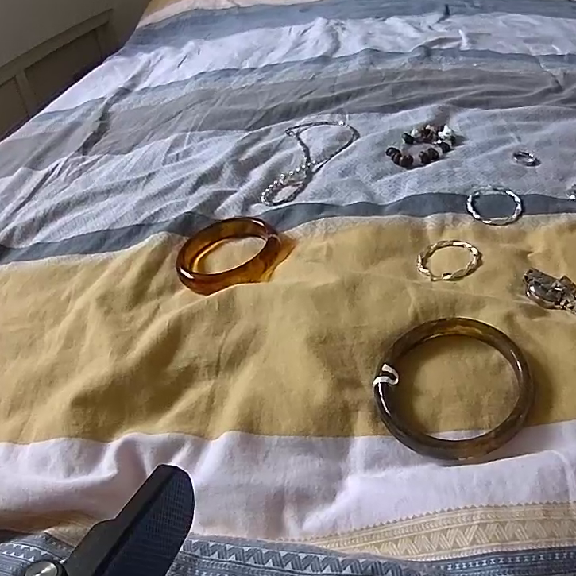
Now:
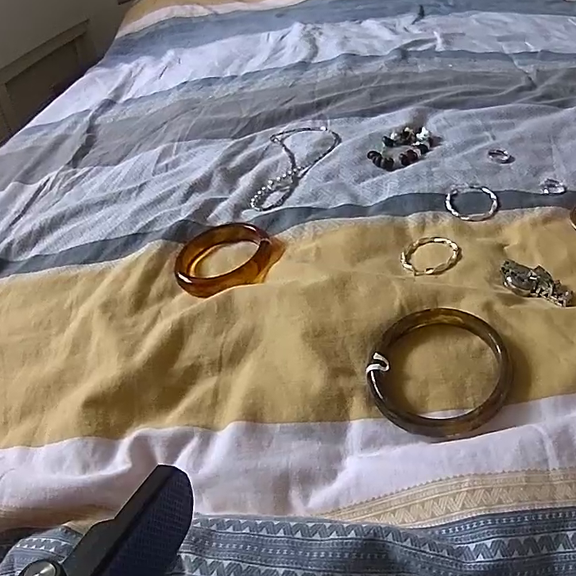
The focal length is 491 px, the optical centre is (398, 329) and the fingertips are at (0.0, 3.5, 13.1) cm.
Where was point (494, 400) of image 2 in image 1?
[512, 421]
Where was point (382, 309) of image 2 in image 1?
[395, 316]
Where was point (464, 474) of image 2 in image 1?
[476, 505]
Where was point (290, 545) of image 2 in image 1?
out of view
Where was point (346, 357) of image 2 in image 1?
[353, 367]
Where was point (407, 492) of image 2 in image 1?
[412, 520]
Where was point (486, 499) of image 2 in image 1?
[499, 534]
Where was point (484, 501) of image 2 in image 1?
[496, 537]
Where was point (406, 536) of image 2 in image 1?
[407, 574]
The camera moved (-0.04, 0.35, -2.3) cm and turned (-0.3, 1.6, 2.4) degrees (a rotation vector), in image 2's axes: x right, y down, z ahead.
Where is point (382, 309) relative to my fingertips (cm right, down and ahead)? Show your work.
Same point in image 1: (395, 316)
Lens distortion: small
Without the rotation = (395, 316) rotated by (0.3, -1.6, -2.4) degrees = (381, 314)
Disparity in y = 314 - 309 = 5 px, too small to triangulate
Estimated depth ≈ 28.5 cm
Right of the camera = (x - centre x) · depth / focal length = (382 - 398) · 28.5 / 491 = -0.9 cm
Down from the camera = (y - centre y) · depth / focal length = (309 - 329) · 28.5 / 491 = -1.2 cm
Offset = (right, down, depth) - fingertips = (-0.9, -1.2, 28.5) - (0.0, 3.5, 13.1) = (-0.9, -4.7, 15.4) cm
Between the fingers? no
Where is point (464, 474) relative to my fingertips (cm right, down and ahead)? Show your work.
Same point in image 1: (476, 505)
Lens distortion: too large to triangulate
Estimated depth ≈ 20.9 cm
Right of the camera ≈ 2.9 cm
Down from the camera ≈ 6.4 cm
Offset = (right, down, depth) - fingertips = (2.9, 6.4, 20.9) - (0.0, 3.5, 13.1) = (2.9, 2.9, 7.8) cm
Between the fingers? no
